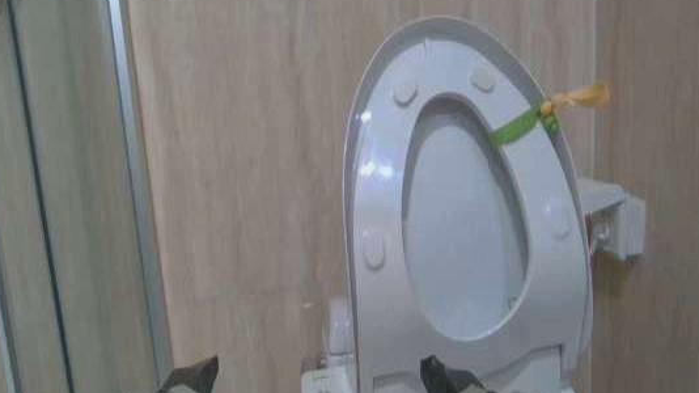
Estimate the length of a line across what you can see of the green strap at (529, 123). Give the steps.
Real span ≈ 9.8 cm
Endpoints: (494, 131), (557, 118)
Span in the image = √((557 - 494)² + (131 - 118)²) = 64 px
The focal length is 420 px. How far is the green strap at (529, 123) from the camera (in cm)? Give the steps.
Depth = focal length · real span / span in the image = 420 · 9.8 / 64 = 64.3 cm
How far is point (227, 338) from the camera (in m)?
1.016
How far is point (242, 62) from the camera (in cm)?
94.6
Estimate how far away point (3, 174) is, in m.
0.912
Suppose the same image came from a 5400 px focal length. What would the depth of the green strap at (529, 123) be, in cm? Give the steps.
Depth = focal length · real span / span in the image = 5400 · 9.8 / 64 = 826.9 cm
